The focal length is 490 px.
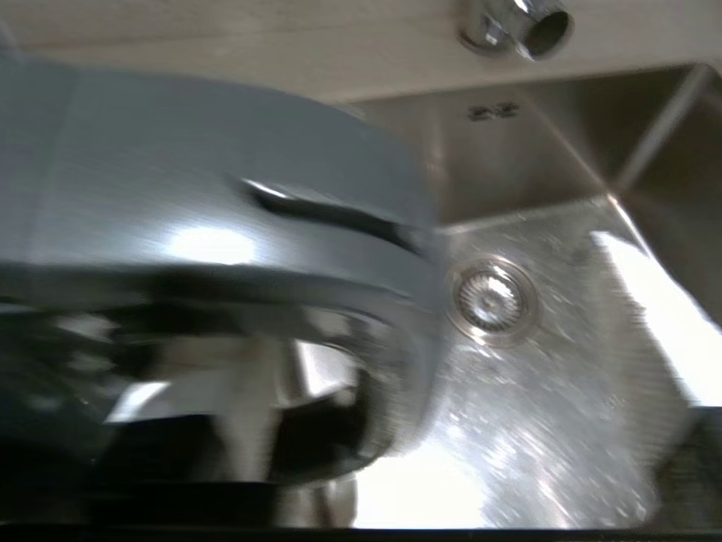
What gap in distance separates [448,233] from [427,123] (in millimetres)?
173

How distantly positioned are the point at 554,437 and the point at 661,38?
0.424 metres

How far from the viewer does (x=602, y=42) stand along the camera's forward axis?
46.0 centimetres

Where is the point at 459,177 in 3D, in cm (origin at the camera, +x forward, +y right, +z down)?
(47.5, 9.6, -9.1)

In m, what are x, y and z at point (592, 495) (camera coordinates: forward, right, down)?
(0.468, 0.231, 0.224)

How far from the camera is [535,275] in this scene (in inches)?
22.93

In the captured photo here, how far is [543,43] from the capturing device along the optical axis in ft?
1.242

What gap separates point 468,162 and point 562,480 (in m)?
0.328

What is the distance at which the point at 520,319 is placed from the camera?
0.555 metres

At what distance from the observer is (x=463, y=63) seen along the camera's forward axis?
0.427 m

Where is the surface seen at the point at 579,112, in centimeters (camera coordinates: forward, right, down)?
(45.5, 20.9, -15.1)

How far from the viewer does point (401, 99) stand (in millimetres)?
391

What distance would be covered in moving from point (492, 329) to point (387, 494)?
21.2cm

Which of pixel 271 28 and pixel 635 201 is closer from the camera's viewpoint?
pixel 271 28

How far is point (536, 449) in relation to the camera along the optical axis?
48.6 centimetres

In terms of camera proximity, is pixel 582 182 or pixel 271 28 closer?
pixel 271 28

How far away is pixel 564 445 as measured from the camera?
49.0 cm

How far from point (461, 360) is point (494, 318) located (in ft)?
0.221

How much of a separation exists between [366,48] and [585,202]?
32.8cm

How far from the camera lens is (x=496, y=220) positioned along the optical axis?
1.810 feet
